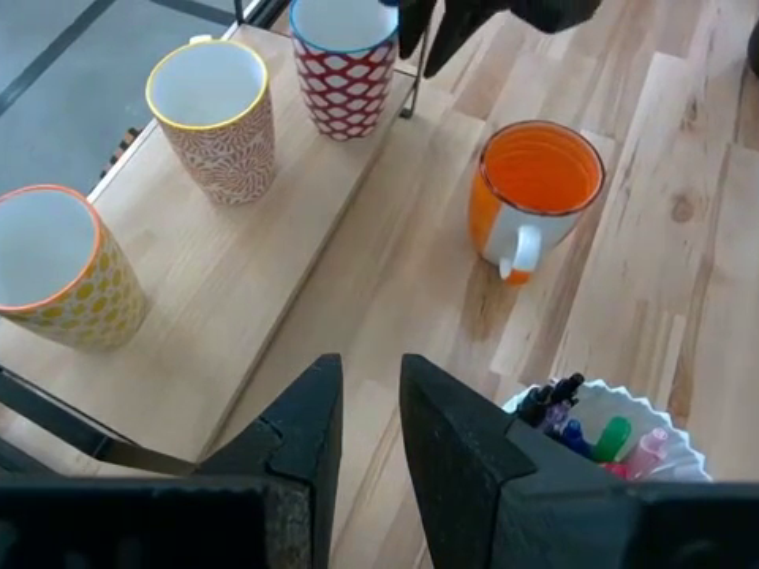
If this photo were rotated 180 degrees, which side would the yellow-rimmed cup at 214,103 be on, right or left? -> right
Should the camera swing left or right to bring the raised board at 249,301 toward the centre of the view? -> left
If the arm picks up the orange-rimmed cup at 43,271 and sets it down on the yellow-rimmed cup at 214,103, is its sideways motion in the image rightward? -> yes
